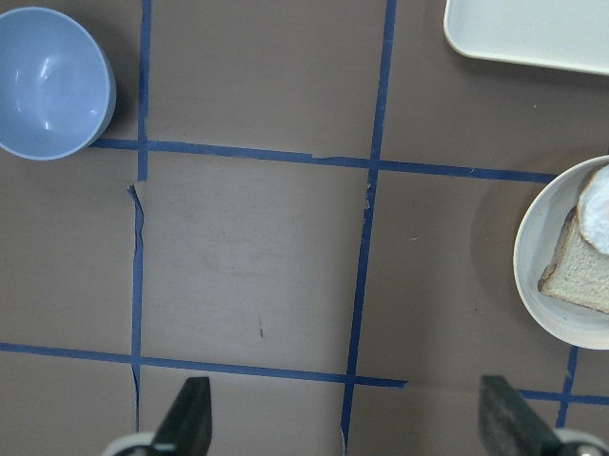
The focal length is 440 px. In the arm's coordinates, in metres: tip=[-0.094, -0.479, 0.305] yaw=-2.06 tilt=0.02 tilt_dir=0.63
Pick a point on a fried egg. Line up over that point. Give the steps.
Fried egg: at (593, 204)
Where the gripper would land: (325, 252)
Offset right in the image: about 0.262 m
Offset up in the image: about 0.046 m
Image right, in the arm's axes = (cos(yaw), sin(yaw)) = (cos(-2.06), sin(-2.06)) = (-0.470, -0.883)
Image up, in the arm's axes = (-sin(yaw), cos(yaw)) = (0.883, -0.470)
Move = offset right * image right + offset up * image up = 0.262 * (-0.470, -0.883) + 0.046 * (0.883, -0.470) = (-0.083, -0.253) m
Goal = tip + move = (-0.094, -0.479) + (-0.083, -0.253) = (-0.177, -0.732) m
Length of the move = sqrt((-0.083)^2 + (-0.253)^2) = 0.266 m
Already lined up (within 0.02 m)? 0.266 >= 0.02, so no
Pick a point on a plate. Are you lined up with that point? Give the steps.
Plate: at (582, 327)
Where the gripper would land: (325, 252)
Offset right in the image: about 0.271 m
Offset up in the image: about -0.086 m
Image right, in the arm's axes = (cos(yaw), sin(yaw)) = (cos(-2.06), sin(-2.06)) = (-0.470, -0.883)
Image up, in the arm's axes = (-sin(yaw), cos(yaw)) = (0.883, -0.470)
Move = offset right * image right + offset up * image up = 0.271 * (-0.470, -0.883) + (-0.086) * (0.883, -0.470) = (-0.203, -0.199) m
Goal = tip + move = (-0.094, -0.479) + (-0.203, -0.199) = (-0.297, -0.678) m
Length of the move = sqrt((-0.203)^2 + (-0.199)^2) = 0.284 m
Lined up (within 0.02 m)? 0.284 >= 0.02, so no
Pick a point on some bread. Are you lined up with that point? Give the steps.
Bread: at (576, 277)
Where the gripper would land: (325, 252)
Offset right in the image: about 0.254 m
Offset up in the image: about -0.029 m
Image right, in the arm's axes = (cos(yaw), sin(yaw)) = (cos(-2.06), sin(-2.06)) = (-0.470, -0.883)
Image up, in the arm's axes = (-sin(yaw), cos(yaw)) = (0.883, -0.470)
Move = offset right * image right + offset up * image up = 0.254 * (-0.470, -0.883) + (-0.029) * (0.883, -0.470) = (-0.145, -0.211) m
Goal = tip + move = (-0.094, -0.479) + (-0.145, -0.211) = (-0.239, -0.690) m
Length of the move = sqrt((-0.145)^2 + (-0.211)^2) = 0.256 m
Lined up (within 0.02 m)? 0.256 >= 0.02, so no
